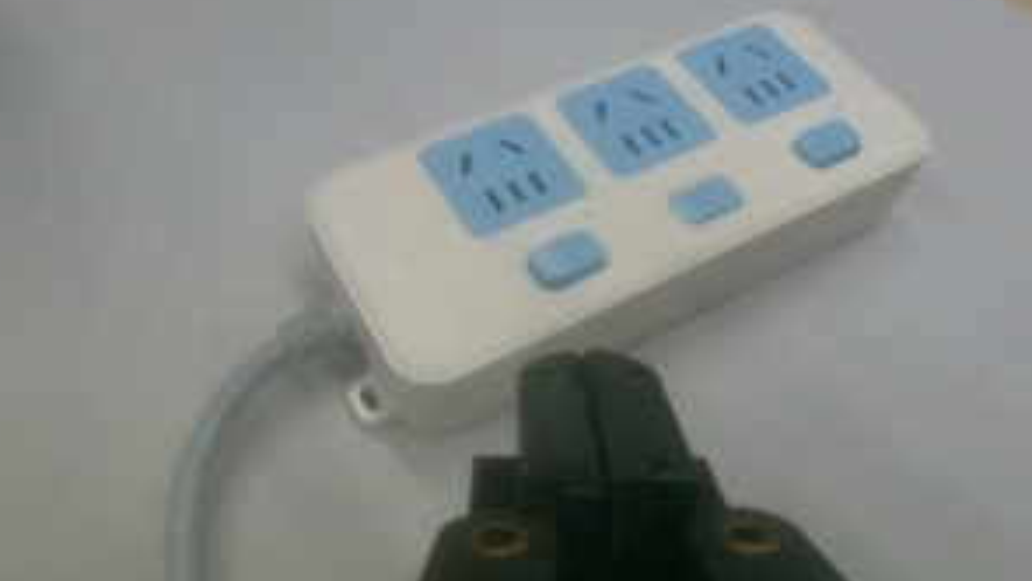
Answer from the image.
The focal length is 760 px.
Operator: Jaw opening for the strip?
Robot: Around 0.073 m.
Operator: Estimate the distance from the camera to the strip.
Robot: Around 0.195 m.
